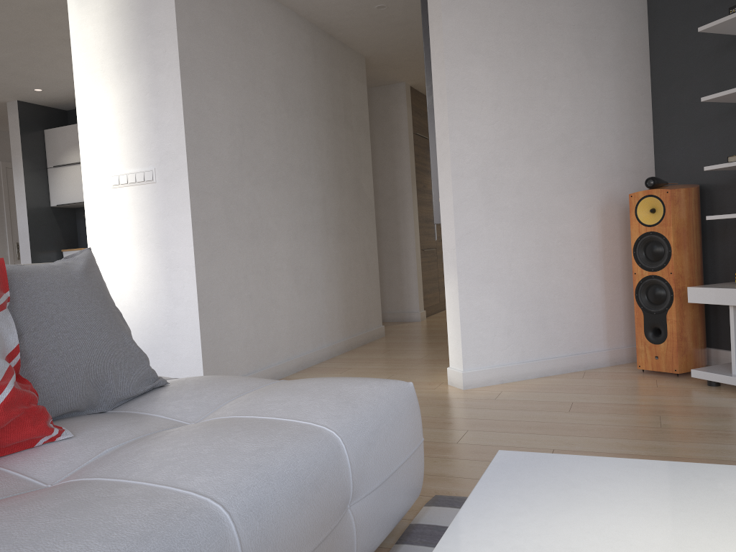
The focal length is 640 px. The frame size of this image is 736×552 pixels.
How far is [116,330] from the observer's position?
5.57 feet

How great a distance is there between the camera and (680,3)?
368cm

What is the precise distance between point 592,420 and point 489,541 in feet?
7.11

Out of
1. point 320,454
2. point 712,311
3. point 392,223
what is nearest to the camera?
point 320,454

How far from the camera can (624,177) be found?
3861 mm

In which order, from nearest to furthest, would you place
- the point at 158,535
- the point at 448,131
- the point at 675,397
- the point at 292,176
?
1. the point at 158,535
2. the point at 675,397
3. the point at 448,131
4. the point at 292,176

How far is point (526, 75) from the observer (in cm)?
359

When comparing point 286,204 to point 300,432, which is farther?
point 286,204

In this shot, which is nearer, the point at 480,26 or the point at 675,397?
the point at 675,397

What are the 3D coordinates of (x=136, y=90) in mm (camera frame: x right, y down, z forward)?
(-1260, -1006, 3465)

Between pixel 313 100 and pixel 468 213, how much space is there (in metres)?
1.84

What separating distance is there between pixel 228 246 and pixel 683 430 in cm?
248

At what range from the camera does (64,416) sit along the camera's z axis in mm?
1556

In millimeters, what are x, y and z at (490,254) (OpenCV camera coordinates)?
(677, -121, 3521)

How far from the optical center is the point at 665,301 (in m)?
3.44

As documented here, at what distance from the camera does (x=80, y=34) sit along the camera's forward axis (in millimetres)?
3596

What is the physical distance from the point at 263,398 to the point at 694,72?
10.7ft

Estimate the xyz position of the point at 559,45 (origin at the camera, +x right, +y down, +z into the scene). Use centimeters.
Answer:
(110, -133, 367)

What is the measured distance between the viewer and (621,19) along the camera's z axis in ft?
12.6

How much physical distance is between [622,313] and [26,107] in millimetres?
5925

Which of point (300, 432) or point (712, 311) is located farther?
point (712, 311)

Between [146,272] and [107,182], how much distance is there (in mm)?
571

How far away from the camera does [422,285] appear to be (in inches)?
270
